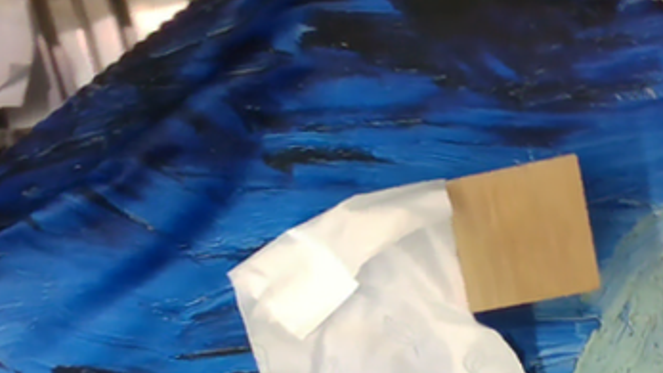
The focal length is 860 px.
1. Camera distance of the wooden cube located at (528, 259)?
The camera is 38.0 cm from the wooden cube located at (528, 259).
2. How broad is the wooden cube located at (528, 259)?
That'd be about 5.8 cm.
